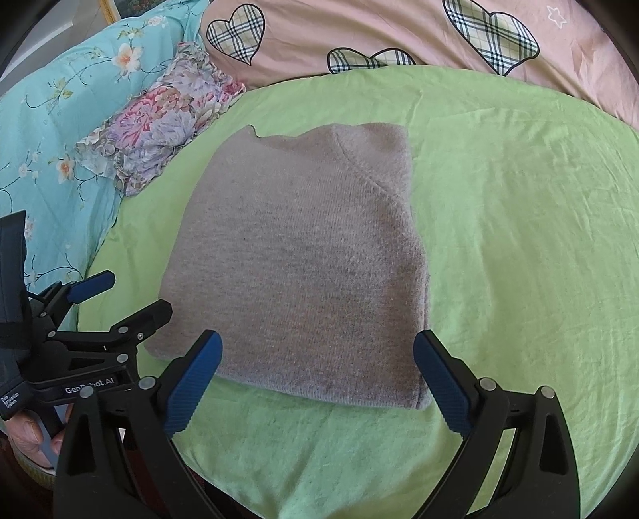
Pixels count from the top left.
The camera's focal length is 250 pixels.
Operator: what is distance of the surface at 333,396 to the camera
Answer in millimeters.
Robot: 124mm
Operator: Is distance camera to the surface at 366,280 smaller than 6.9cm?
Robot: no
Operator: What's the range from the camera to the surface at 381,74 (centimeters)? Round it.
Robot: 38cm
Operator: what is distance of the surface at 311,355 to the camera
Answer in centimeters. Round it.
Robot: 14cm
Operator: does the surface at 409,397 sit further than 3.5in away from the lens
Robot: yes
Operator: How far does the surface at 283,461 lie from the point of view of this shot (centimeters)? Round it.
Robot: 13cm
